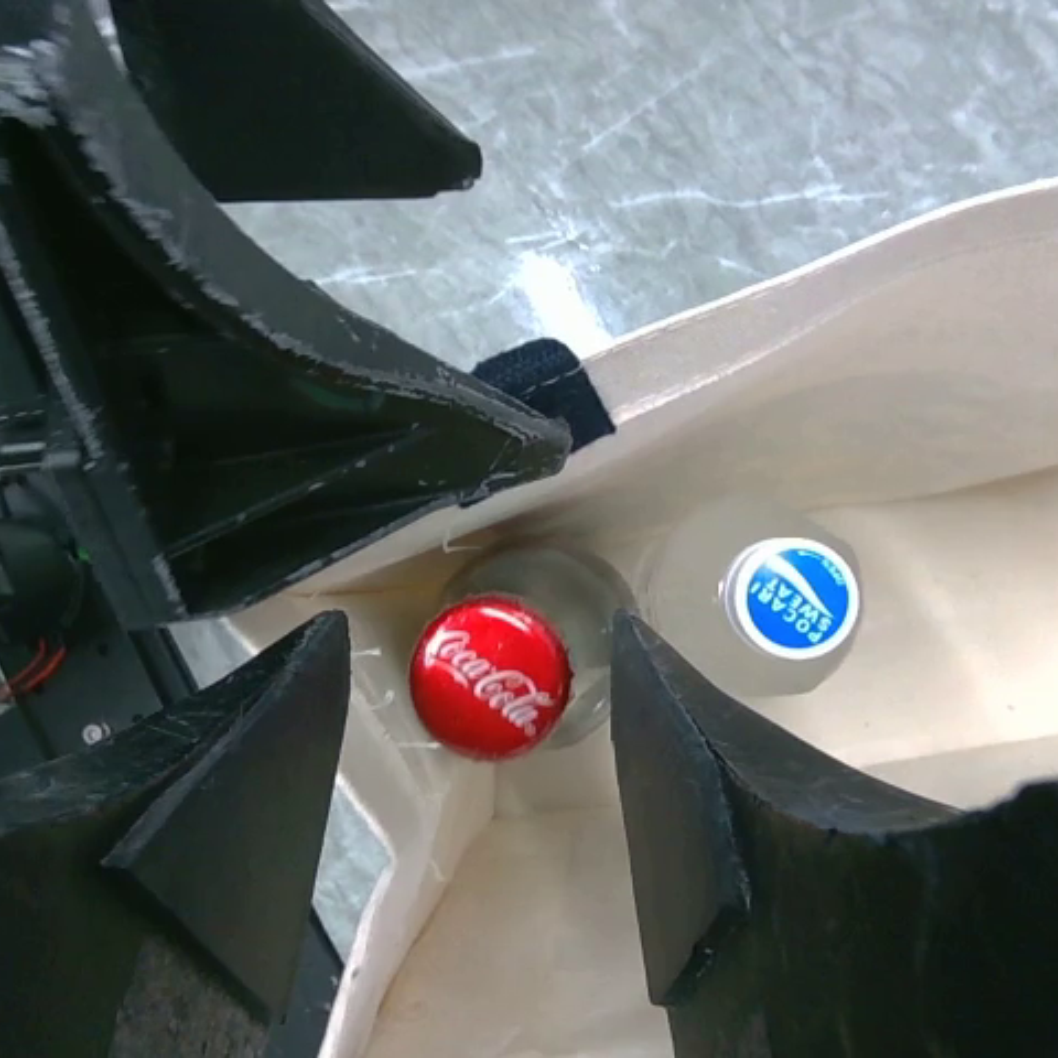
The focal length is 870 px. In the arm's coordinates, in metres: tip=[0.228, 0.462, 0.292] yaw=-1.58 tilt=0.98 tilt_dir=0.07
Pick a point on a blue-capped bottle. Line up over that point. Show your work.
Blue-capped bottle: at (750, 594)
Where the gripper would land: (474, 631)
Error right in the image ~ 0.056 m
Error up in the image ~ 0.008 m
Image right, in the arm's axes = (cos(yaw), sin(yaw)) = (cos(-1.58), sin(-1.58)) = (-0.009, -1.000)
Image up, in the arm's axes = (-sin(yaw), cos(yaw)) = (1.000, -0.009)
Move = error right * image right + error up * image up = 0.056 * (-0.009, -1.000) + 0.008 * (1.000, -0.009) = (0.007, -0.056) m
Goal = tip + move = (0.228, 0.462) + (0.007, -0.056) = (0.235, 0.406) m
Length of the move = sqrt(0.007**2 + (-0.056)**2) = 0.056 m
Lined up before moving (within 0.02 m)? 0.056 >= 0.02, so no
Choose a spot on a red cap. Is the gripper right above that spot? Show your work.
Red cap: at (492, 673)
Where the gripper would land: (474, 631)
Error right in the image ~ 0.004 m
Error up in the image ~ -0.007 m
Image right, in the arm's axes = (cos(yaw), sin(yaw)) = (cos(-1.58), sin(-1.58)) = (-0.009, -1.000)
Image up, in the arm's axes = (-sin(yaw), cos(yaw)) = (1.000, -0.009)
Move = error right * image right + error up * image up = 0.004 * (-0.009, -1.000) + (-0.007) * (1.000, -0.009) = (-0.007, -0.004) m
Goal = tip + move = (0.228, 0.462) + (-0.007, -0.004) = (0.221, 0.458) m
Length of the move = sqrt((-0.007)**2 + (-0.004)**2) = 0.008 m
Lined up (within 0.02 m)? 0.008 < 0.02, so yes
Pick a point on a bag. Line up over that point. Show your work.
Bag: at (966, 386)
Where the gripper would land: (474, 631)
Error right in the image ~ 0.131 m
Error up in the image ~ 0.071 m
Image right, in the arm's axes = (cos(yaw), sin(yaw)) = (cos(-1.58), sin(-1.58)) = (-0.009, -1.000)
Image up, in the arm's axes = (-sin(yaw), cos(yaw)) = (1.000, -0.009)
Move = error right * image right + error up * image up = 0.131 * (-0.009, -1.000) + 0.071 * (1.000, -0.009) = (0.070, -0.132) m
Goal = tip + move = (0.228, 0.462) + (0.070, -0.132) = (0.298, 0.330) m
Length of the move = sqrt(0.070**2 + (-0.132)**2) = 0.149 m
Lined up before moving (within 0.02 m)? 0.149 >= 0.02, so no
